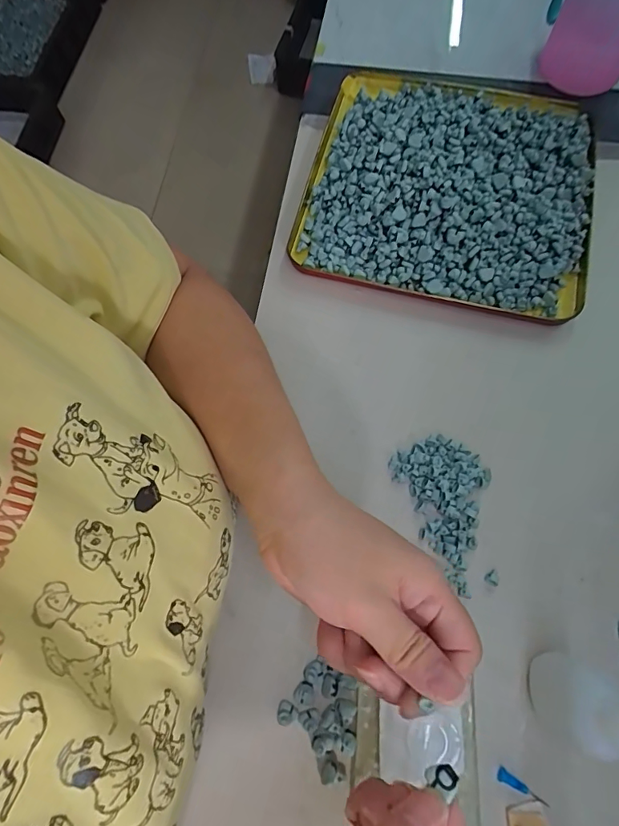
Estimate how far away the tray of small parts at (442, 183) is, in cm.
39.3
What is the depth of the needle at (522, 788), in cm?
25.7
